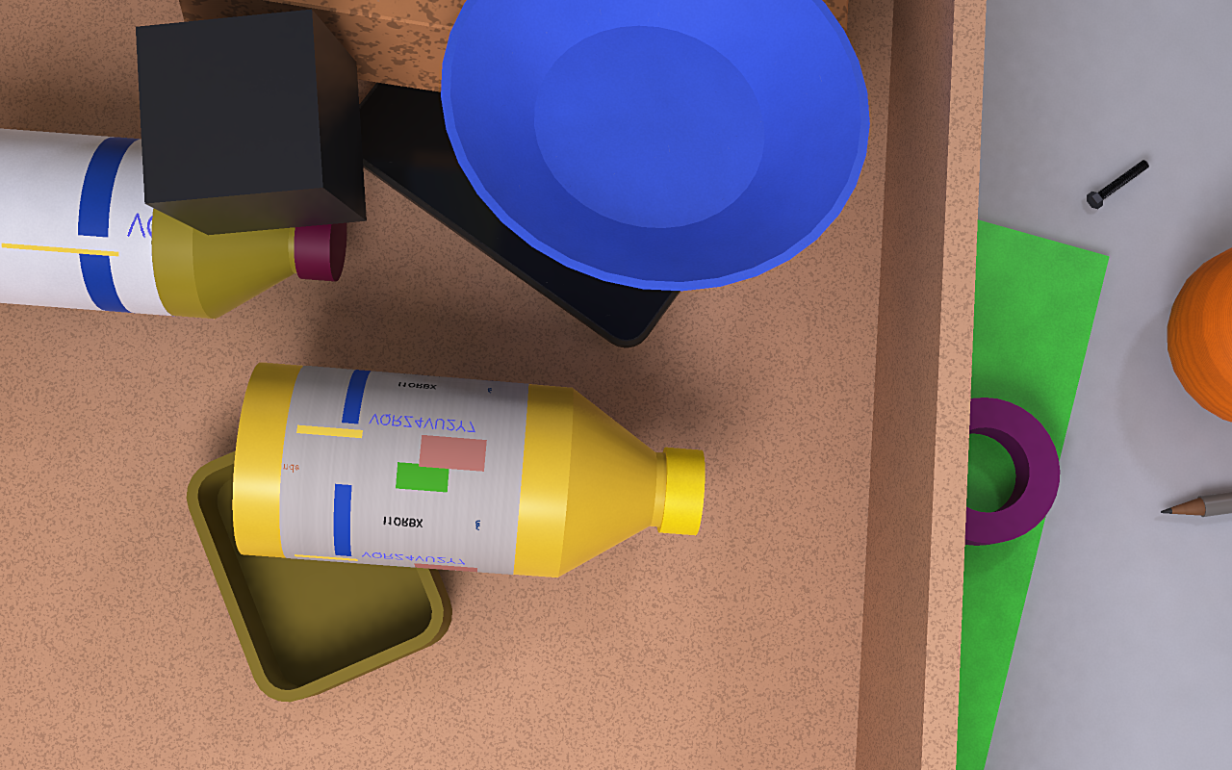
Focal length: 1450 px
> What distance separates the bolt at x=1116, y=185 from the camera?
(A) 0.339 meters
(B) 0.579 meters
(B) 0.579 meters
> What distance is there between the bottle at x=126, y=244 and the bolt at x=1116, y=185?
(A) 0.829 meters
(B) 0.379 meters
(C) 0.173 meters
(B) 0.379 meters
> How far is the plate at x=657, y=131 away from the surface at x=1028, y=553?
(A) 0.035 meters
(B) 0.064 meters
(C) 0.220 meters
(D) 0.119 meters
(C) 0.220 meters
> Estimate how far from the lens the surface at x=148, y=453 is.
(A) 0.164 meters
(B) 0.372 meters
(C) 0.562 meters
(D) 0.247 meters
(C) 0.562 meters
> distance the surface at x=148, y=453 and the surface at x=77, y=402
0.035 meters
